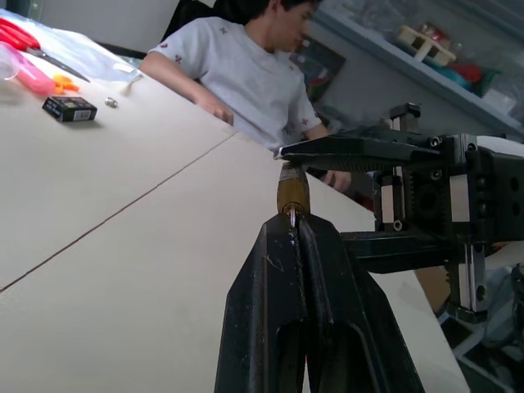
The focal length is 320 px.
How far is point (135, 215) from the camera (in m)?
0.289
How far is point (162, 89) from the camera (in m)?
0.639
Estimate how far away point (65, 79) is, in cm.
43.3
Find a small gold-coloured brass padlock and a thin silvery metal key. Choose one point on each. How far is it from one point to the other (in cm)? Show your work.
Small gold-coloured brass padlock: at (292, 187), depth ≈ 10.8 cm
Thin silvery metal key: at (292, 216), depth ≈ 9.8 cm
Gap across the image ≈ 0.9 cm
Depth gap = 10.8 - 9.8 = 1.0 cm
Straight-line distance = √(gap across the image² + depth gap²) = √(0.9² + 1.0²) = 1.3 cm
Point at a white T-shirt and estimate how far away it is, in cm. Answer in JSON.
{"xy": [237, 74], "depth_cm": 91.8}
